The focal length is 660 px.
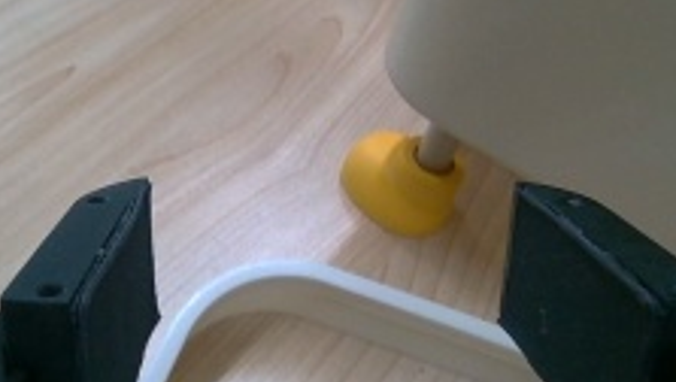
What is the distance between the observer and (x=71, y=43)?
0.277 metres

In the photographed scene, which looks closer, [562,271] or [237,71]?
[562,271]

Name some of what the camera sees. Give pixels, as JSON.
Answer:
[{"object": "cream ring", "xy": [313, 289]}]

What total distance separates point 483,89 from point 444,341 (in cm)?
7.9

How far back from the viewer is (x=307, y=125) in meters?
0.279

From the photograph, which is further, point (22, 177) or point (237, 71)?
point (237, 71)

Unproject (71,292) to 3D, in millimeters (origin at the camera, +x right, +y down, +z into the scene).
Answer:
(-29, 11, 69)

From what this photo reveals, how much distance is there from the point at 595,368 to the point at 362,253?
0.163 meters

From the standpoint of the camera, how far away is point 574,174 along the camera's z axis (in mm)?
175

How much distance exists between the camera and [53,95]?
0.256m

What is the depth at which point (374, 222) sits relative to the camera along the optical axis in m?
0.255

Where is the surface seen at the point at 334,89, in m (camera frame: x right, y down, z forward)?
(-0.002, -0.046, 0.298)

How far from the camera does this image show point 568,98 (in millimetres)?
163

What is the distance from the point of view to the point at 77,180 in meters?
0.234

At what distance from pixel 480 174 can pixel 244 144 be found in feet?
0.330

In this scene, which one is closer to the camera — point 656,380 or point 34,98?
point 656,380

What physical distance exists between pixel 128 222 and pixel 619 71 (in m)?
0.115

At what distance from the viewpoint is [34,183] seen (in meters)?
0.229
